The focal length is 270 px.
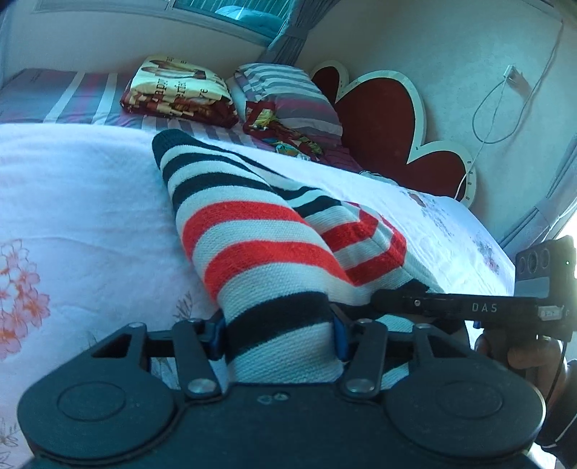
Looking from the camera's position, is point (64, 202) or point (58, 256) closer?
point (58, 256)

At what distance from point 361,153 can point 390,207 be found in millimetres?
1108

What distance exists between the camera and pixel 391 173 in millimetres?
1334

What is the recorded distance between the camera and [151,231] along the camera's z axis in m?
0.193

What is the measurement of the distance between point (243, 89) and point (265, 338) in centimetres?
149.6

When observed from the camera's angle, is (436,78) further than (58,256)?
Yes

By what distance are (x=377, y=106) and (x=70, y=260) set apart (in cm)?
163.7

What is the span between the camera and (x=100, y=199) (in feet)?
0.610

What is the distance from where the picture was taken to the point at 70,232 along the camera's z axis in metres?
0.152

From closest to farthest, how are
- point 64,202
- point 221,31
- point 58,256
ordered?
1. point 58,256
2. point 64,202
3. point 221,31

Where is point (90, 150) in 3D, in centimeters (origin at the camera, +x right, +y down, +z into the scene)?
(-19.7, -10.0, 21.6)

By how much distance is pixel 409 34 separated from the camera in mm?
1148

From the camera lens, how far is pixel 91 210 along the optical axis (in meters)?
0.174

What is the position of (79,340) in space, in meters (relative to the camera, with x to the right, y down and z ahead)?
(-0.114, 0.053, 0.114)

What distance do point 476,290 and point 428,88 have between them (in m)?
1.277

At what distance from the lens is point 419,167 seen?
120.9 centimetres

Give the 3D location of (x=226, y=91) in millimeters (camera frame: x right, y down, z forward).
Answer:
(-247, -713, 1077)

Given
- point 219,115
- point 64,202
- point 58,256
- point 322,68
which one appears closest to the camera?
point 58,256

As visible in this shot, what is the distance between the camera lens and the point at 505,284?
1.914ft

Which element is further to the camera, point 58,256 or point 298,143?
point 298,143

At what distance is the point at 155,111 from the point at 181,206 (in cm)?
98.7

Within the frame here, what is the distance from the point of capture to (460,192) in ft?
3.418

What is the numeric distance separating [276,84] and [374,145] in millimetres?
645
